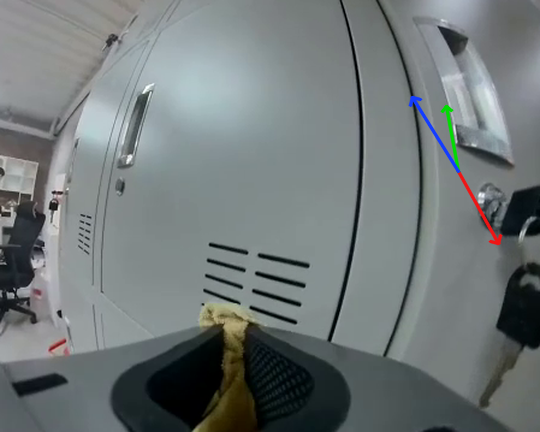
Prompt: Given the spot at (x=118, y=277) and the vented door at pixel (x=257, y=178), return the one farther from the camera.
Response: spot at (x=118, y=277)

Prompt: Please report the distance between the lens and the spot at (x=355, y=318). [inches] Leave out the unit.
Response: 3.2

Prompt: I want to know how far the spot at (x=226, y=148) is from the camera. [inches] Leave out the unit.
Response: 4.7

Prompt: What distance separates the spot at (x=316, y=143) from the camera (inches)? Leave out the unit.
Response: 4.0

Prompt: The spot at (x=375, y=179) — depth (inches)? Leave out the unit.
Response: 3.5

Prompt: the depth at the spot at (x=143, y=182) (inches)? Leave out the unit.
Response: 5.8

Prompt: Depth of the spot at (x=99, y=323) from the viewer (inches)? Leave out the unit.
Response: 6.4

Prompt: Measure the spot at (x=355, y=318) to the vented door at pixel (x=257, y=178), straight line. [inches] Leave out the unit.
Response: 3.7

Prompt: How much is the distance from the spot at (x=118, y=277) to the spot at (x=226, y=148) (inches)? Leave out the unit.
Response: 7.1

